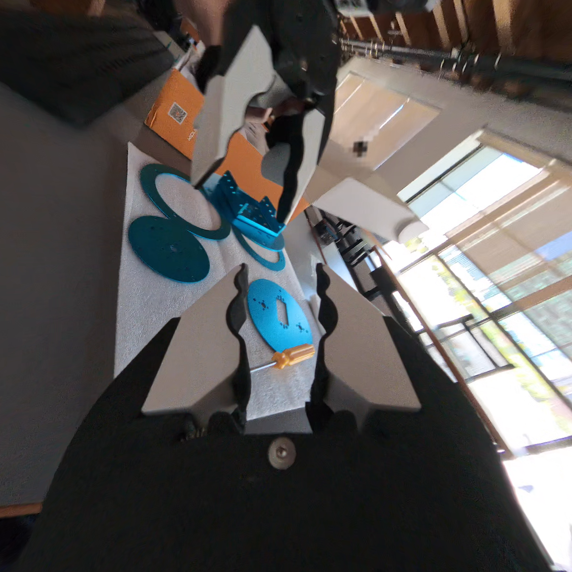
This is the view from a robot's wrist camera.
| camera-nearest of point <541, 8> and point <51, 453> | point <51, 453> |
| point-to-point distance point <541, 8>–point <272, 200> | 466.5 cm |
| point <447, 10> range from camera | 345.7 cm |
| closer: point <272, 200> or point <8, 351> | point <8, 351> |
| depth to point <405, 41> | 497.1 cm |
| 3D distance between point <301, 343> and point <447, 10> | 561.4 cm |
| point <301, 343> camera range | 31.5 cm |
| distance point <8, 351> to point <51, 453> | 5.3 cm |
